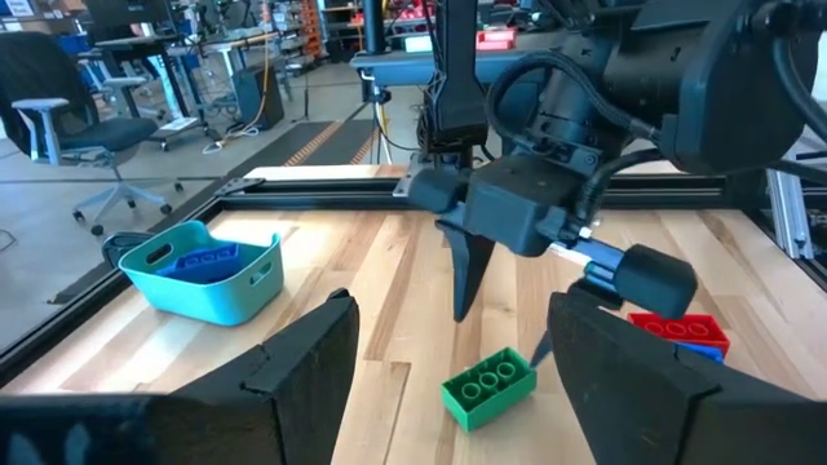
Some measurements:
Q1. Quick check: is the blue block located at 208,265 more than 53 centimeters away from the fingertips on the gripper, as the crow flies? Return a boolean.
A1. False

Q2. To reach the blue block located at 208,265, does the red block located at 695,330 need to go left or right, judging by the image?
A2. left

Q3. Would the gripper's fingertips stop short of the red block located at 695,330 on a forward move of 43 centimeters? Return a boolean.
A3. False

